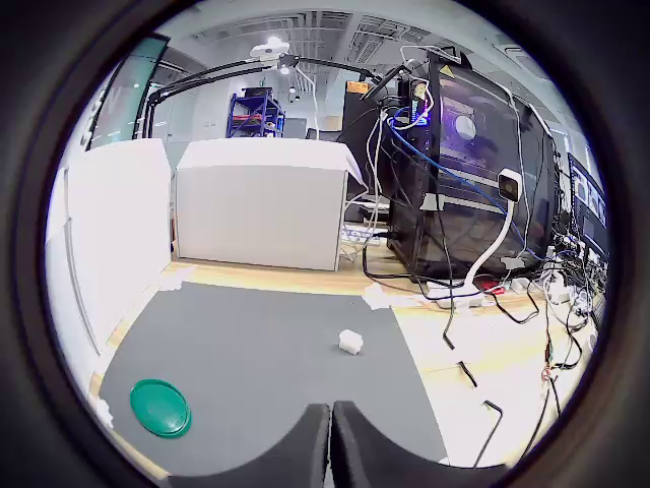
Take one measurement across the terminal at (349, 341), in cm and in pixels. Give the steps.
True size: about 3.1 cm
Edge pixels: (338, 337), (362, 347)
Size in the image = sqrt((362 - 338)^2 + (347 - 337)^2) = 26 px
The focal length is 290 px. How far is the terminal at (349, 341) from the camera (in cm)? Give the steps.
Distance = focal length * true size / size in the image = 290 * 3.1 / 26 = 34.6 cm
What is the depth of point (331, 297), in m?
0.463
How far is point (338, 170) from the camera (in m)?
0.481
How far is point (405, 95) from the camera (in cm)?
54.8
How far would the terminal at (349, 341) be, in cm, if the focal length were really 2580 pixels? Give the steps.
Distance = focal length * true size / size in the image = 2580 * 3.1 / 26 = 307.6 cm
